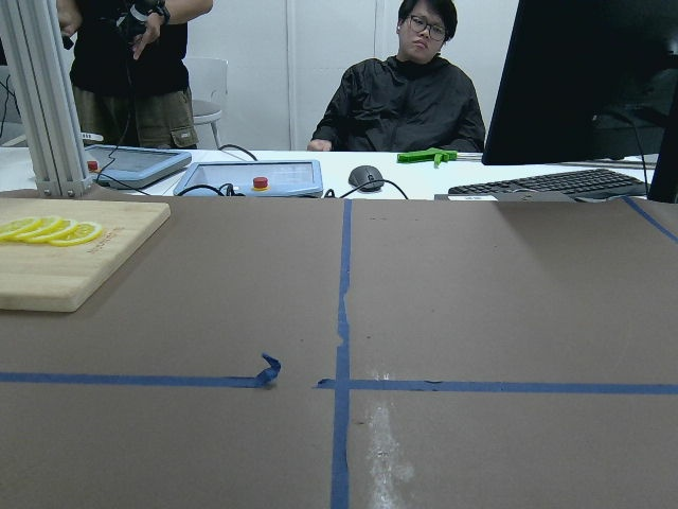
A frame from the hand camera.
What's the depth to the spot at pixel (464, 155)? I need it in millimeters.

1351 mm.

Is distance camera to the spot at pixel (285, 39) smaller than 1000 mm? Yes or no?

No.

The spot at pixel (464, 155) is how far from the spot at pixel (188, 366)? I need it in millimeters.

1141 mm.

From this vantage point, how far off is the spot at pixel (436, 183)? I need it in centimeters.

112.5 cm.

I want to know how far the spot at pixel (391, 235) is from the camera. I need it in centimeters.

59.2 cm.

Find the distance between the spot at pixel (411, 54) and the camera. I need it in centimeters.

173.8 cm.

